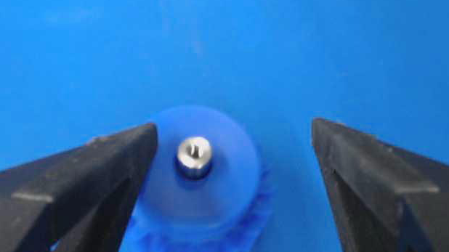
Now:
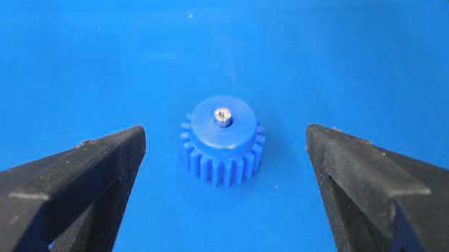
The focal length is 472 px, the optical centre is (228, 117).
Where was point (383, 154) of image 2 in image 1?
on the gripper
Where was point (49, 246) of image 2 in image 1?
on the gripper
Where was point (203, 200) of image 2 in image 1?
out of view
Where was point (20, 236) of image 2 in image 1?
on the gripper
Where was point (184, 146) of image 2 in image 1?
hidden
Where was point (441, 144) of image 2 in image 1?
out of view
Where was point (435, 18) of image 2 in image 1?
out of view
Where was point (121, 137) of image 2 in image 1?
on the gripper
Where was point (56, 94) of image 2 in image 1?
out of view
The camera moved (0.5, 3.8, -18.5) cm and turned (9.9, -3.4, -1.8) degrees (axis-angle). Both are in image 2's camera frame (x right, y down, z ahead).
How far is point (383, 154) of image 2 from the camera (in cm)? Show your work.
In image 1: it moves with the camera, so can't triangulate
Estimated depth ≈ 11.5 cm
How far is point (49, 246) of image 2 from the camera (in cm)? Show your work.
In image 1: it moves with the camera, so can't triangulate
Estimated depth ≈ 9.2 cm
